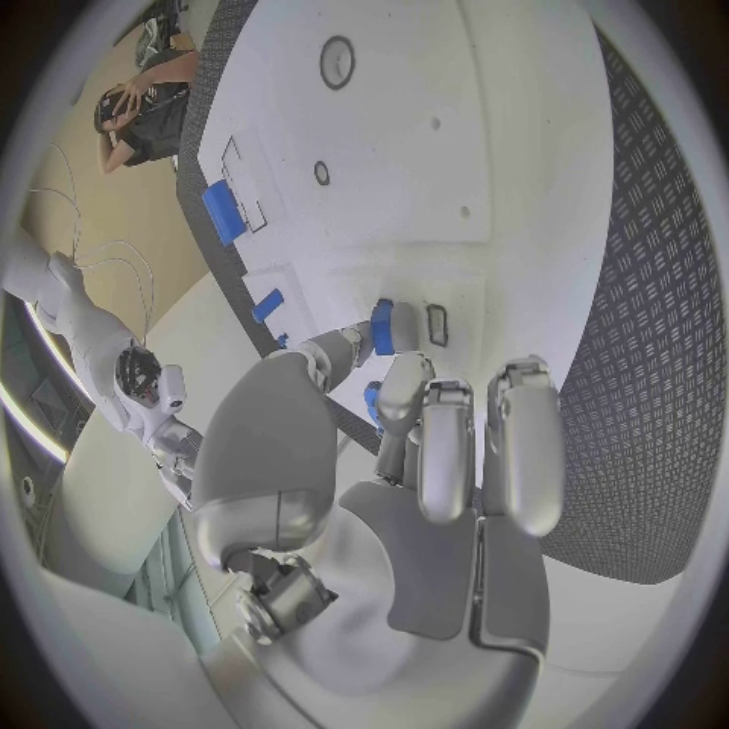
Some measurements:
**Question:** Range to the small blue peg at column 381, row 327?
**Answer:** approx. 12 cm

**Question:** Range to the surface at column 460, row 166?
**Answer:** approx. 6 cm

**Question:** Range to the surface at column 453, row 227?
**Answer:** approx. 8 cm

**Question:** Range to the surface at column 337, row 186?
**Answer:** approx. 10 cm

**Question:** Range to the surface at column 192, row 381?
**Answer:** approx. 118 cm

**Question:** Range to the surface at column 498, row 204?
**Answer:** approx. 6 cm

